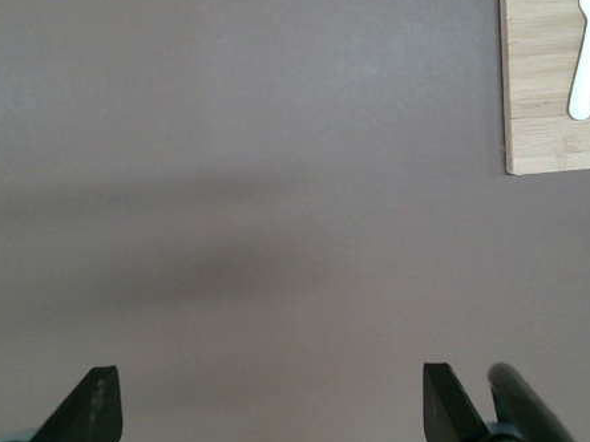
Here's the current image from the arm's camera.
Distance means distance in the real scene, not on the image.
Query: If I drew a straight line from the spot at [463, 276] to the spot at [577, 136], how long would it be? Reply in plain English.
Result: About 17.7 cm apart.
Query: Camera-to-spot at [580, 410] range? Reply in plain English.
Result: 56.2 cm, roughly.
Query: What is the distance between the camera and the spot at [463, 276]? Reply in plain English.
Result: About 53.1 cm.
Query: Please determine whether the spot at [485, 404] is closer to the camera than the spot at [577, 136]. Reply YES or NO.
Result: NO
Query: what is distance of the spot at [235, 368] to the camera
Reply in plain English.
Result: Looks like 55.7 cm.
